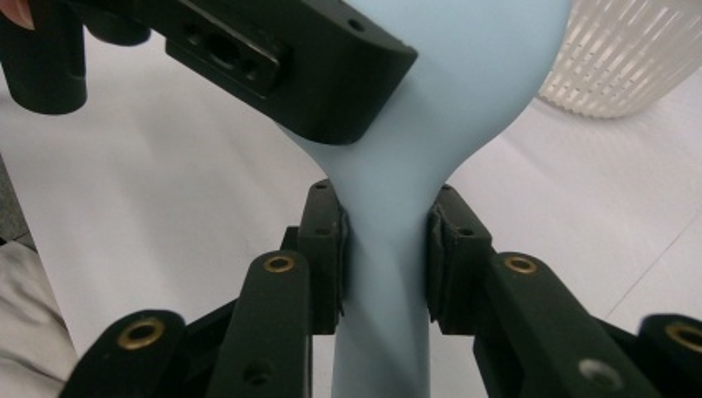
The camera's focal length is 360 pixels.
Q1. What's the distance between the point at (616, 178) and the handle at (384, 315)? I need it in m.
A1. About 0.209m

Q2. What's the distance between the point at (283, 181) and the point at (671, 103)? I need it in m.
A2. About 0.274m

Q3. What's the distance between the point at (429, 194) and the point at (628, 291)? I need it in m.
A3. About 0.169m

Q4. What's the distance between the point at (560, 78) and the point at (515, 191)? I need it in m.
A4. About 0.081m

